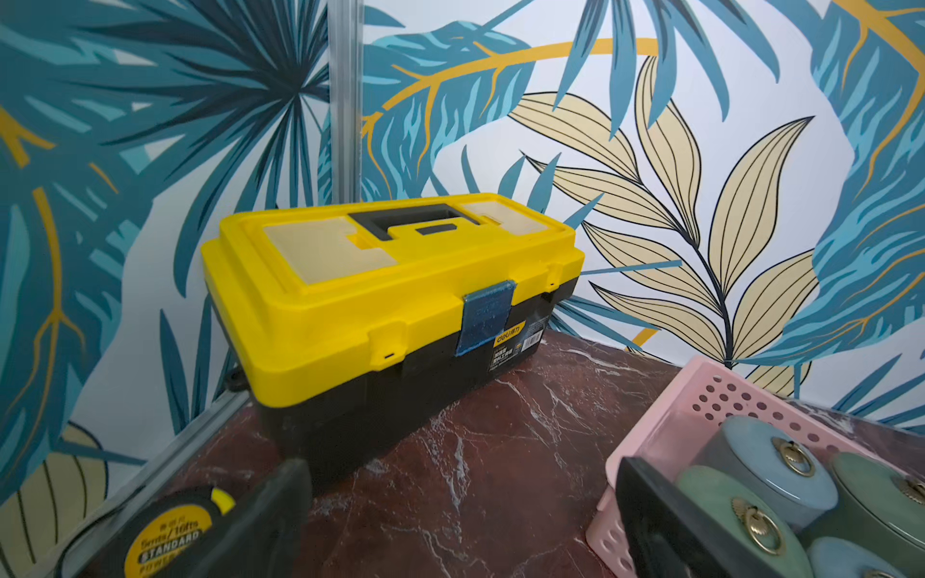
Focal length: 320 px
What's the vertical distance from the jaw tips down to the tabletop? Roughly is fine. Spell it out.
two hundred four millimetres
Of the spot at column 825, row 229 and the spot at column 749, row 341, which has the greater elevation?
the spot at column 825, row 229
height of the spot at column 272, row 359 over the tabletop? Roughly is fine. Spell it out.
one hundred fifty-seven millimetres
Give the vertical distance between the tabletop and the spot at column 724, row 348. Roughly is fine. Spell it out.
thirty millimetres
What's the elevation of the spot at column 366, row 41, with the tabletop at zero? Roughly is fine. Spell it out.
three hundred twenty-one millimetres
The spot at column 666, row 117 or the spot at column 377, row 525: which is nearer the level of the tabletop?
the spot at column 377, row 525
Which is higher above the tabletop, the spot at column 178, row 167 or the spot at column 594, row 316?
the spot at column 178, row 167
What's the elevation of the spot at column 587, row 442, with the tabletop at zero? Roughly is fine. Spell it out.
zero millimetres
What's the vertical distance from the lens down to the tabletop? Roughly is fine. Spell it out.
two hundred ninety-four millimetres
